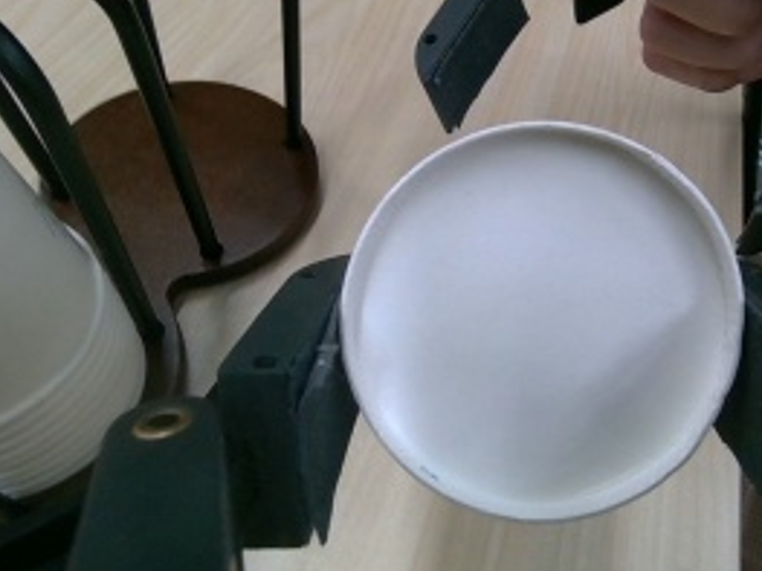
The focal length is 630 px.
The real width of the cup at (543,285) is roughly 53 millimeters.
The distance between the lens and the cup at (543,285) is 86 millimeters.
